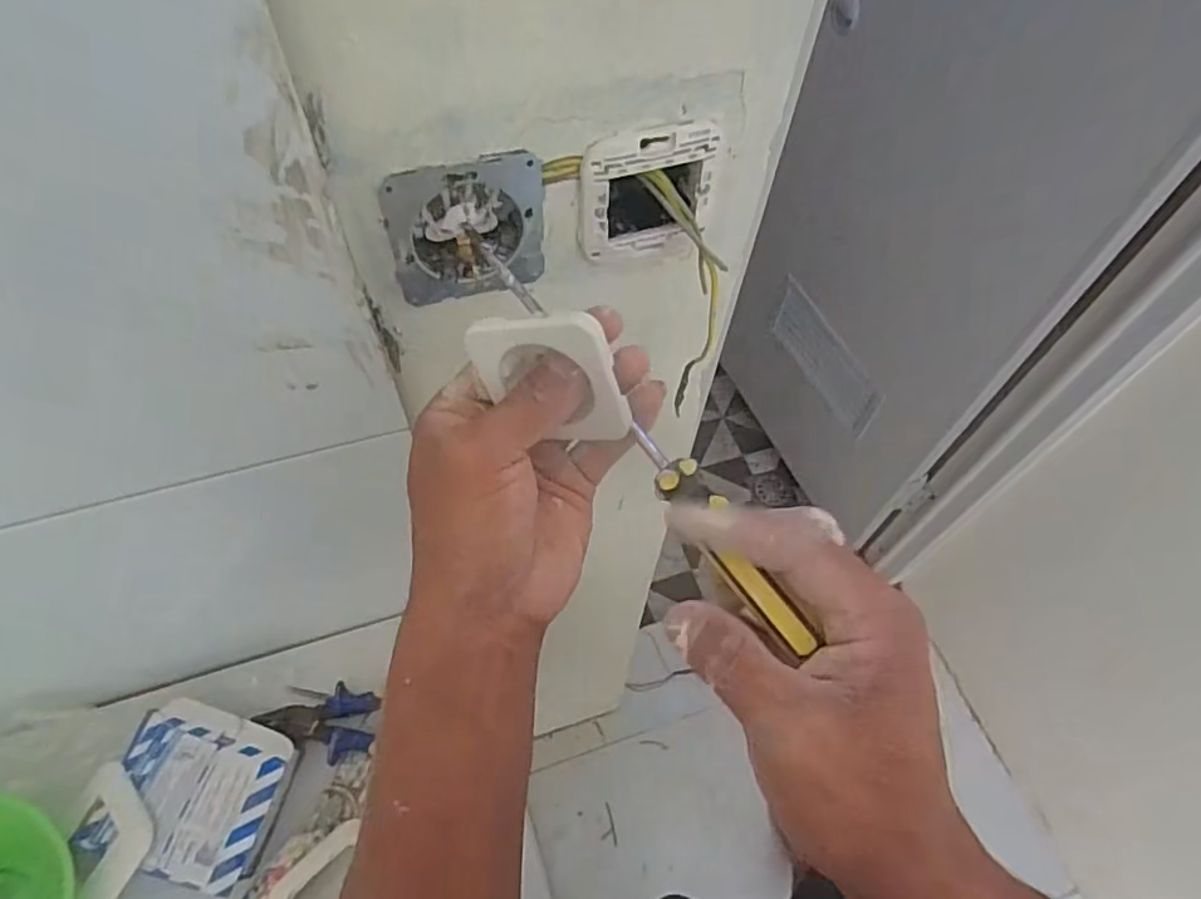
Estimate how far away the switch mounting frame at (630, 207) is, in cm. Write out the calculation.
Edge pixels: (579, 190), (715, 190)
Real size ≈ 6.6 cm
Apparent size = 715 − 579 = 136 px
Focal length ≈ 700 px
Distance from the camera = focal length × real size / apparent size = 700 × 6.6 / 136 = 34.0 cm
